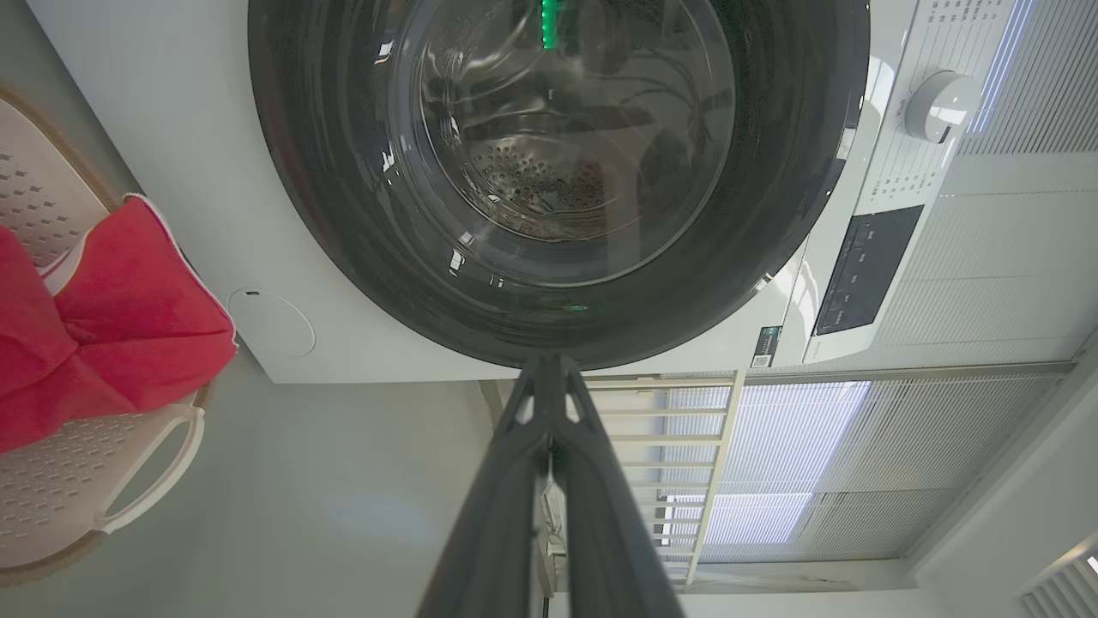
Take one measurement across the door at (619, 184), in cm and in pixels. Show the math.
True size ≈ 44.3 cm
Opposite edges: (283, 184), (824, 184)
Apparent size = 824 - 283 = 541 px
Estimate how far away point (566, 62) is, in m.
0.356
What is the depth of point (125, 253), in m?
0.278
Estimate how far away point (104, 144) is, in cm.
37.6
